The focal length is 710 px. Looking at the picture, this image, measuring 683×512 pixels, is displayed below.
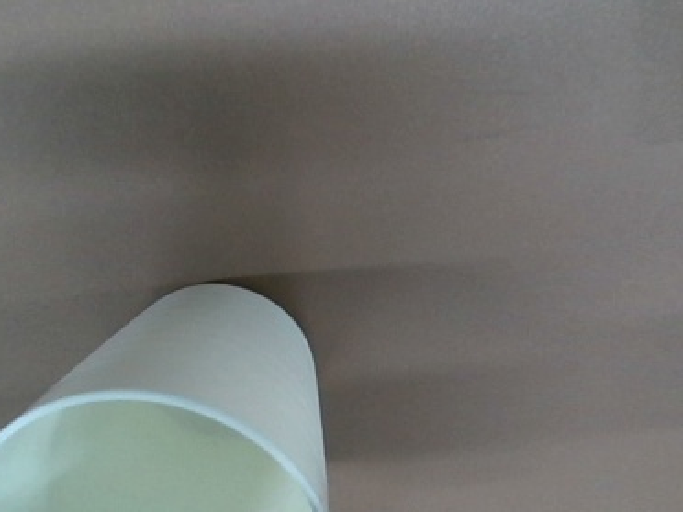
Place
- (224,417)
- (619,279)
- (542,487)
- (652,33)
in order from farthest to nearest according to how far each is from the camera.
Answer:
(542,487)
(619,279)
(652,33)
(224,417)

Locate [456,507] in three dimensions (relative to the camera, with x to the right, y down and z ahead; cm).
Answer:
(3.8, 8.3, 23.0)

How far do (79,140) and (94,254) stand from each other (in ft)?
0.106

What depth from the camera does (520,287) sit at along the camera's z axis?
20.4 cm

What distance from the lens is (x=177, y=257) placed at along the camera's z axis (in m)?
0.204

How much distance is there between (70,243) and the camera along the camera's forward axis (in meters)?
0.204

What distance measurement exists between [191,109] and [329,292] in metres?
0.063

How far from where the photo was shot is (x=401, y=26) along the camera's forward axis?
18.2 centimetres

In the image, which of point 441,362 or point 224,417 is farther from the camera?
point 441,362

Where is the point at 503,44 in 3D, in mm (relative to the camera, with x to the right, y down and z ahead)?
(41, -54, 182)

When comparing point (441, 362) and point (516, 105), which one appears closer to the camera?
point (516, 105)

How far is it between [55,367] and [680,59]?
0.646ft

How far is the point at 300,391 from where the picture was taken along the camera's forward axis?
16.8 centimetres

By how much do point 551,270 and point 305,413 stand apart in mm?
86

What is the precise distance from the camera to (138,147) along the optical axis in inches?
7.64

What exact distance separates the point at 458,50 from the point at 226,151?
6.6 cm

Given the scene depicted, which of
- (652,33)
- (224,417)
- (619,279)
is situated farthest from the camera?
(619,279)

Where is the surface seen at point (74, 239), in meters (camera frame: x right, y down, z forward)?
(-0.075, -0.004, 0.203)

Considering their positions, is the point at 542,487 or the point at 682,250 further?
the point at 542,487

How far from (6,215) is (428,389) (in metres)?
0.132

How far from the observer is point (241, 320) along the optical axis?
0.181m

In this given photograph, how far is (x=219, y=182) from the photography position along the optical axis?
19.7cm

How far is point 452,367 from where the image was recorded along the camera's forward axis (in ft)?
0.699
